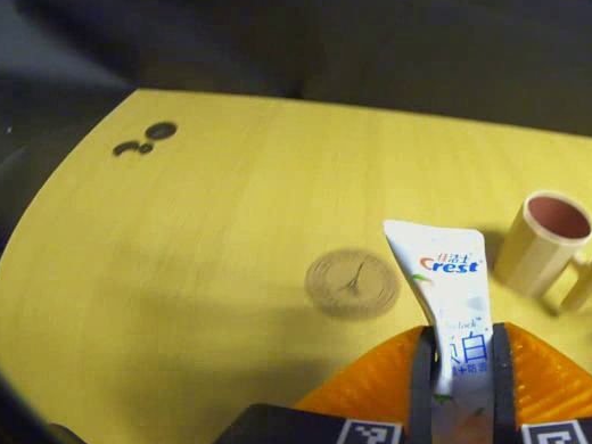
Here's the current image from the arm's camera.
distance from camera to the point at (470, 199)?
41cm

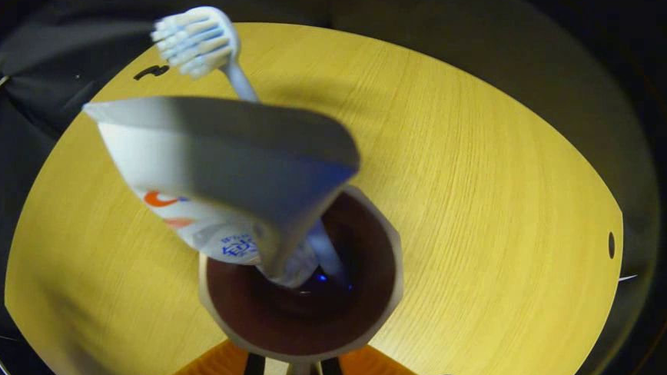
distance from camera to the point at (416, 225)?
20cm

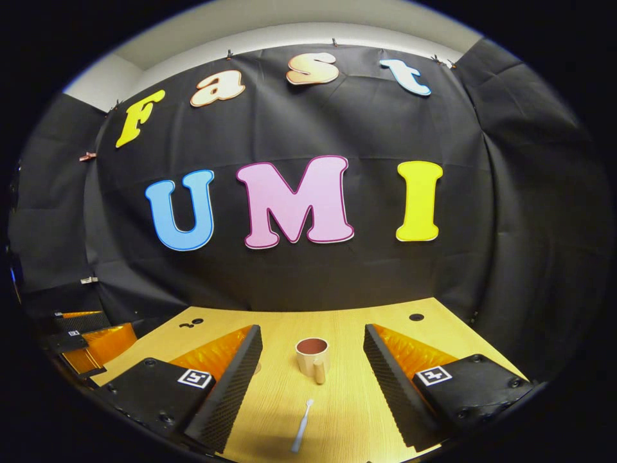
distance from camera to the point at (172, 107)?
57cm

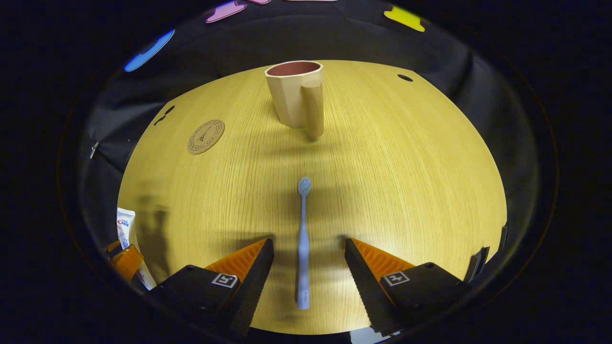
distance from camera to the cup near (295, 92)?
16cm

